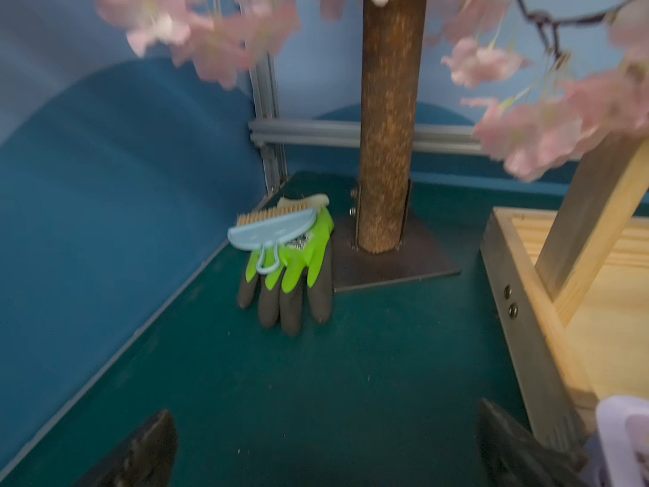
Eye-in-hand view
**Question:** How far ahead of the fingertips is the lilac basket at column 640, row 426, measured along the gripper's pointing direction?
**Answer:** 0.017 meters

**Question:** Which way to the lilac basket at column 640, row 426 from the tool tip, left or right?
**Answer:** Right

